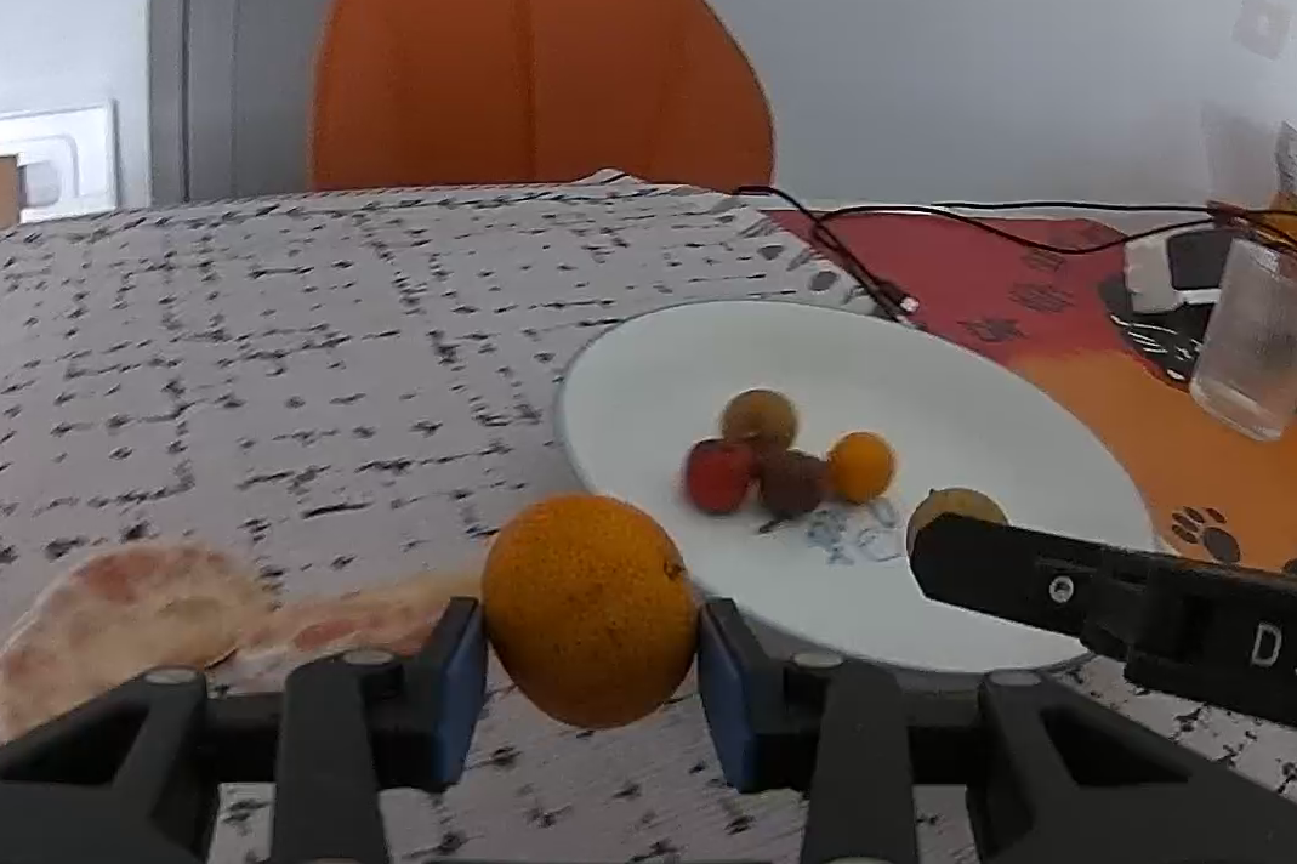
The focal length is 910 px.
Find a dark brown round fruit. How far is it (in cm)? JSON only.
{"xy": [763, 419], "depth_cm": 31.6}
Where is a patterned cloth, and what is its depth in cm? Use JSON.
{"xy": [312, 386], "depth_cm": 33.3}
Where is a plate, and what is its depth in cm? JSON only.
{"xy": [649, 386], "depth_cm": 32.5}
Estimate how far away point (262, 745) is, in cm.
8.9
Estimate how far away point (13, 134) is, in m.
1.347
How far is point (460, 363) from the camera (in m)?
0.366
